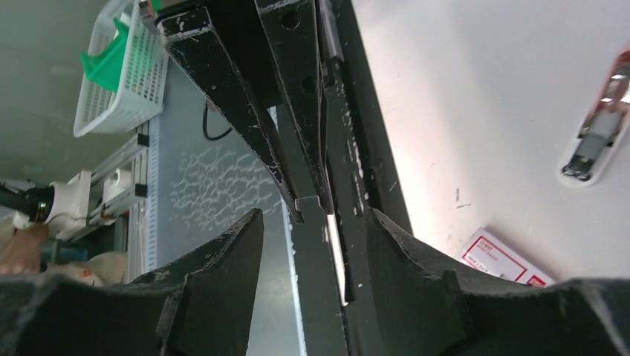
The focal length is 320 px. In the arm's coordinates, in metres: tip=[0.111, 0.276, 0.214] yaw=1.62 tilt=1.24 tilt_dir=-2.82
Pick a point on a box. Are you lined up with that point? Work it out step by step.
Box: at (486, 255)
Spot straight below the gripper: (447, 237)
Error right in the picture ~ 0.036 m
Error up in the picture ~ -0.019 m
Picture right, in the arm's axes = (cos(yaw), sin(yaw)) = (cos(1.62), sin(1.62)) = (-0.049, 0.999)
Picture up, in the arm's axes = (-sin(yaw), cos(yaw)) = (-0.999, -0.049)
Move = error right * picture right + error up * picture up = 0.036 * (-0.049, 0.999) + (-0.019) * (-0.999, -0.049) = (0.017, 0.037) m
Target = tip + move = (0.111, 0.276) + (0.017, 0.037) = (0.128, 0.313) m
Length of the move = sqrt(0.017**2 + 0.037**2) = 0.041 m
Lined up (within 0.02 m)? 0.041 >= 0.02, so no
